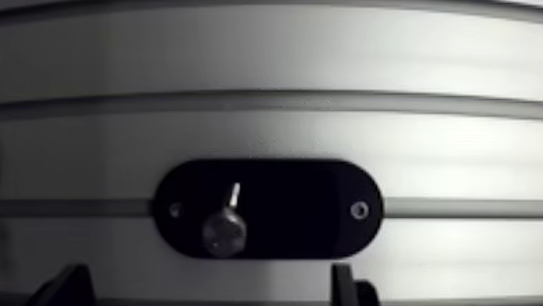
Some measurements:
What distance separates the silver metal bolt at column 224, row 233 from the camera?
The silver metal bolt at column 224, row 233 sits about 19.2 cm away.

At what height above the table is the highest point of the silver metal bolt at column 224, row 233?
Its top is 5.3 cm up.

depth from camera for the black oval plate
Around 23.2 cm.

